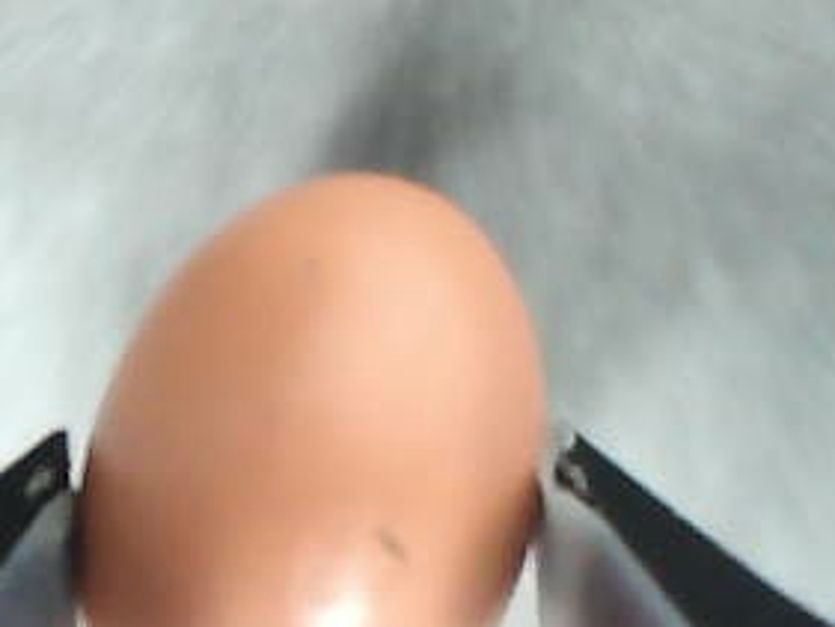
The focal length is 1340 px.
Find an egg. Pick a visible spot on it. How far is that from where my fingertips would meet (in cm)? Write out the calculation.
Where the fingertips would meet: pixel (307, 465), depth ~ 13.4 cm
Egg: pixel (307, 485), depth ~ 10.6 cm
Ahead = object depth - fingertip depth = 10.6 - 13.4 = -2.8 cm
Right of the fingertips ~ 0.0 cm
Down from the fingertips ~ -0.4 cm
Total distance = sqrt(ahead**2 + right**2 + down**2) = sqrt((-2.8)**2 + 0.0**2 + (-0.4)**2) = 2.8 cm
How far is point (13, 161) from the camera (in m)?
0.174
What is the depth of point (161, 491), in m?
0.110
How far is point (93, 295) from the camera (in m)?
0.175
